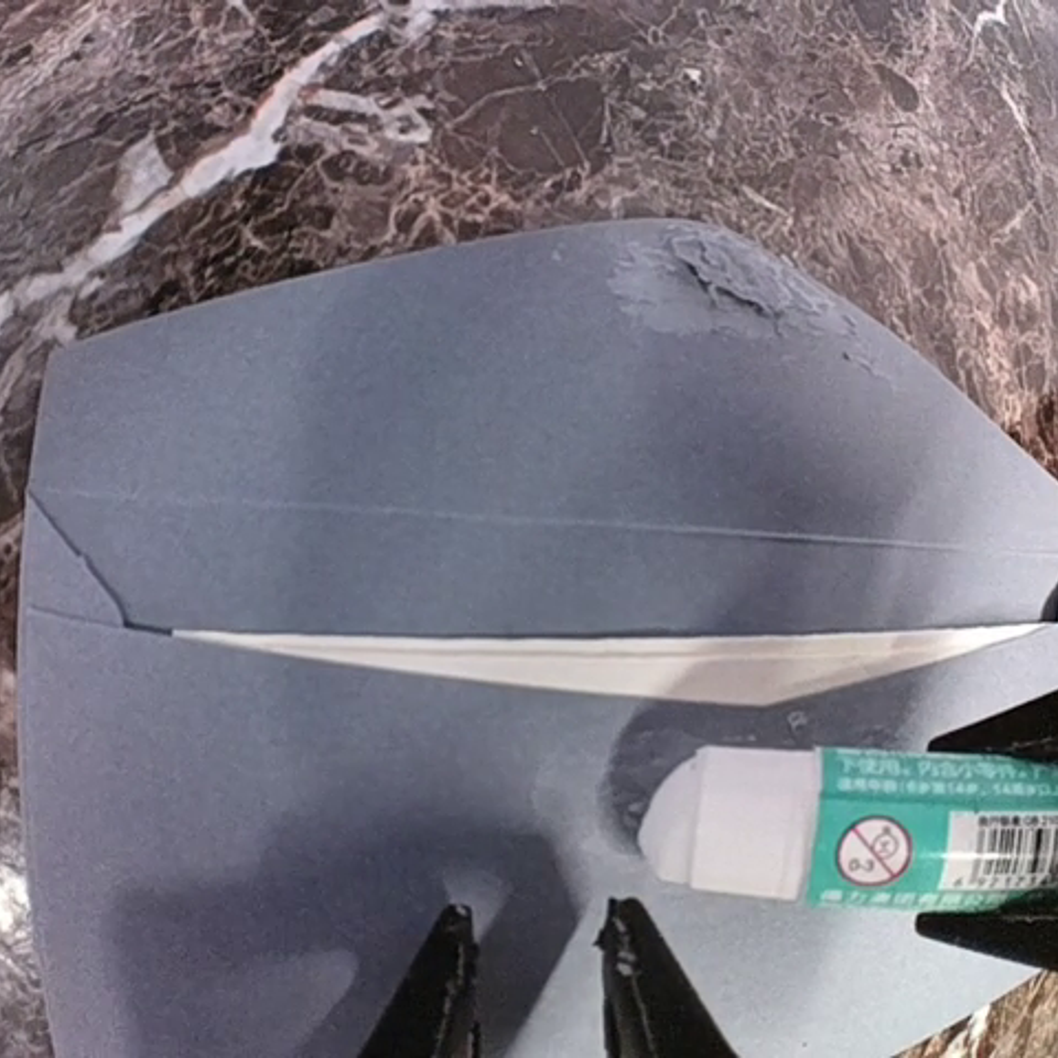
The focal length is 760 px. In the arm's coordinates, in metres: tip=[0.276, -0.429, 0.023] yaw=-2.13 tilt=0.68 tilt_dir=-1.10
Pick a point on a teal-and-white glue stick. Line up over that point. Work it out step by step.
Teal-and-white glue stick: pixel (829, 827)
Where the gripper would land: (541, 932)
Error right in the image: about 0.032 m
Error up in the image: about 0.015 m
Image right, in the arm's axes = (cos(yaw), sin(yaw)) = (cos(-2.13), sin(-2.13)) = (-0.531, -0.848)
Image up, in the arm's axes = (-sin(yaw), cos(yaw)) = (0.848, -0.531)
Move = error right * image right + error up * image up = 0.032 * (-0.531, -0.848) + 0.015 * (0.848, -0.531) = (-0.004, -0.035) m
Goal = tip + move = (0.276, -0.429) + (-0.004, -0.035) = (0.272, -0.464) m
Distance to move = sqrt((-0.004)^2 + (-0.035)^2) = 0.035 m
Lined up before the move (within 0.02 m)? 0.035 >= 0.02, so no
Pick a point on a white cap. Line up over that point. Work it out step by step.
White cap: pixel (730, 821)
Where the gripper would land: (541, 932)
Error right in the image: about 0.022 m
Error up in the image: about 0.015 m
Image right, in the arm's axes = (cos(yaw), sin(yaw)) = (cos(-2.13), sin(-2.13)) = (-0.531, -0.848)
Image up, in the arm's axes = (-sin(yaw), cos(yaw)) = (0.848, -0.531)
Move = error right * image right + error up * image up = 0.022 * (-0.531, -0.848) + 0.015 * (0.848, -0.531) = (0.001, -0.027) m
Goal = tip + move = (0.276, -0.429) + (0.001, -0.027) = (0.277, -0.456) m
Distance to move = sqrt(0.001^2 + (-0.027)^2) = 0.027 m
Lined up before the move (within 0.02 m)? 0.027 >= 0.02, so no
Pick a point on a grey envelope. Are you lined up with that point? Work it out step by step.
Grey envelope: pixel (602, 428)
Where the gripper would land: (541, 932)
Error right in the image: about 0.014 m
Error up in the image: about 0.072 m
Image right, in the arm's axes = (cos(yaw), sin(yaw)) = (cos(-2.13), sin(-2.13)) = (-0.531, -0.848)
Image up, in the arm's axes = (-sin(yaw), cos(yaw)) = (0.848, -0.531)
Move = error right * image right + error up * image up = 0.014 * (-0.531, -0.848) + 0.072 * (0.848, -0.531) = (0.054, -0.050) m
Goal = tip + move = (0.276, -0.429) + (0.054, -0.050) = (0.330, -0.479) m
Distance to move = sqrt(0.054^2 + (-0.050)^2) = 0.074 m
Lined up (within 0.02 m)? 0.074 >= 0.02, so no
